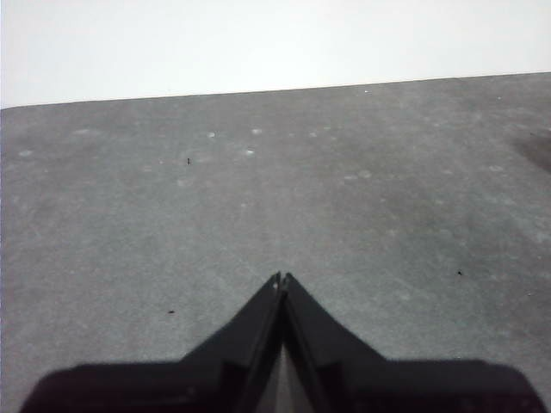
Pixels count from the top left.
The spot at pixel column 31, row 340 lies at roughly 25.9 cm from the camera.
The spot at pixel column 362, row 67 and the spot at pixel column 505, row 21 are 27.7 cm apart.
Relative to the camera, the spot at pixel column 33, row 229 sits at a depth of 36.4 cm.
The z-distance from the camera to the spot at pixel column 263, row 63 is 69.7 cm.
